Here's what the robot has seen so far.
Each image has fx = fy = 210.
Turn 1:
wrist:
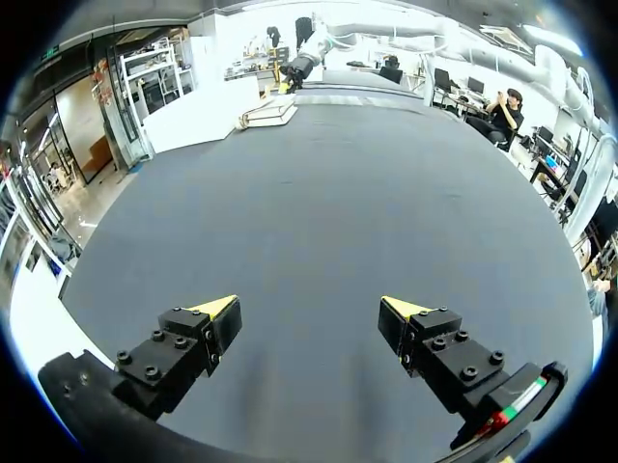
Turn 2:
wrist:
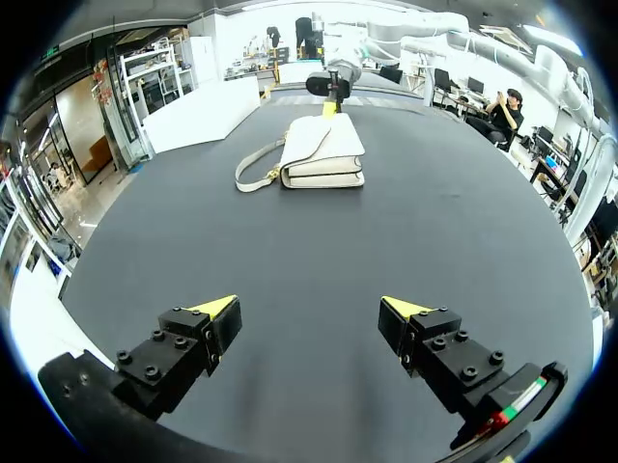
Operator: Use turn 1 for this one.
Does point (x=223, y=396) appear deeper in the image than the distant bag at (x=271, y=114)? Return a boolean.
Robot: False
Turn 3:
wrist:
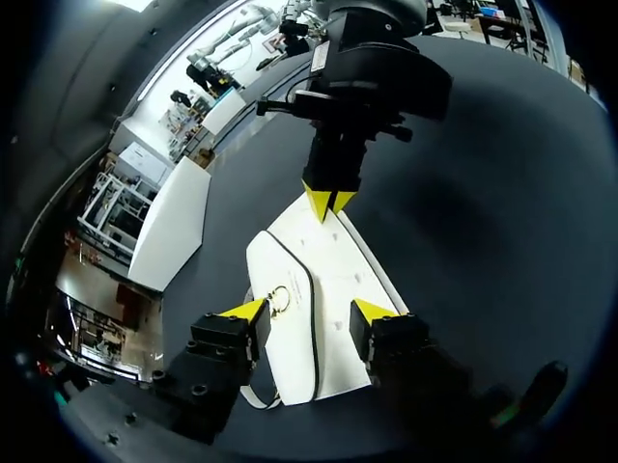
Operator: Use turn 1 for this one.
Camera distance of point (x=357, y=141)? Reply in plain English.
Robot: That's 0.466 m.
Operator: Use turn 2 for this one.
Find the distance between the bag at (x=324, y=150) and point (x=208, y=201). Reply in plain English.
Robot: Just about 0.224 m.
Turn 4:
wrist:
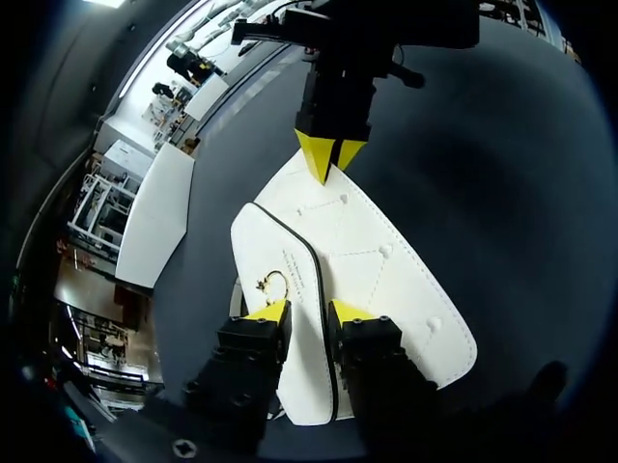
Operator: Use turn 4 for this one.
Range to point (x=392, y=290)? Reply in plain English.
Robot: About 0.098 m.
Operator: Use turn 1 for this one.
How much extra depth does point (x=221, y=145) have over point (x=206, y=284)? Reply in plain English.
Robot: That's about 0.278 m.
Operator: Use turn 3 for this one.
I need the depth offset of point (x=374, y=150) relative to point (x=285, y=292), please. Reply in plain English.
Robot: It's 0.097 m deeper.
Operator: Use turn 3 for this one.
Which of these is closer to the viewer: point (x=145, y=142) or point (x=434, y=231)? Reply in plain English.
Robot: Point (x=434, y=231), it seems.
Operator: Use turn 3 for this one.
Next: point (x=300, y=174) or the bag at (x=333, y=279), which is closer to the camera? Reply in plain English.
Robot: The bag at (x=333, y=279), it seems.
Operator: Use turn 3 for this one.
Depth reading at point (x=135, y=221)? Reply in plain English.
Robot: It's 2.710 m away.
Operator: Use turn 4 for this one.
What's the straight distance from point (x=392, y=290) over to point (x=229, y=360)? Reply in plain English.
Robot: I'd say 0.085 m.
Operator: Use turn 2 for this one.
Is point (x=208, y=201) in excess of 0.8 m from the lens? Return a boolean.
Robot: False
